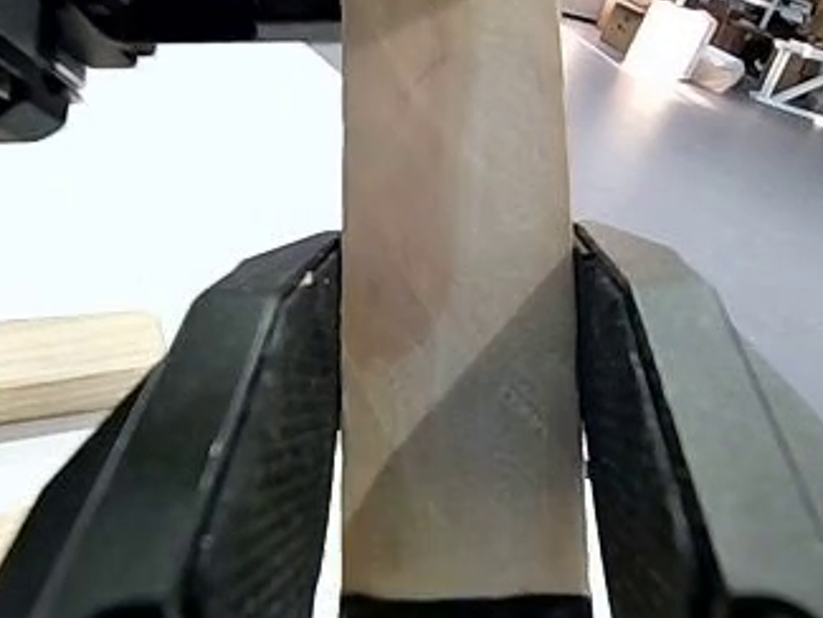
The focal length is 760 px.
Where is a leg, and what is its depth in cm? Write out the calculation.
Location: (459, 196)
Endpoints: (342, 259), (570, 251)
Span in the image = sqrt((570 - 342)^2 + (259 - 251)^2) = 228 px
Real span: about 2.8 cm
Distance from the camera = focal length * real span / span in the image = 760 * 2.8 / 228 = 9.3 cm
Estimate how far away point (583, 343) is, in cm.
8.9
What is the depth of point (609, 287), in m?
0.080
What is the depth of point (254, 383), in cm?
6.7
